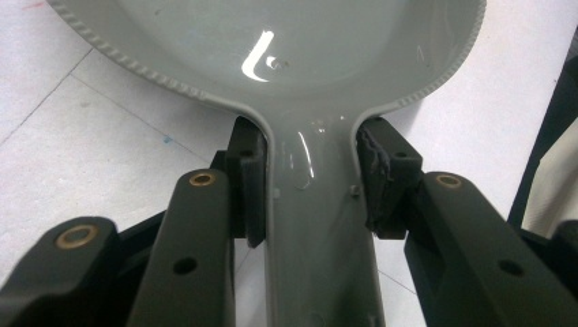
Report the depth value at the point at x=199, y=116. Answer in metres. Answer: 0.120 m
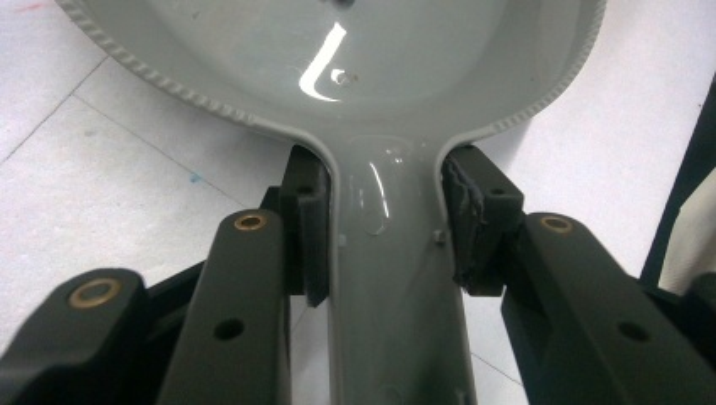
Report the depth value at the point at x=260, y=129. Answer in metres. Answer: 0.089 m
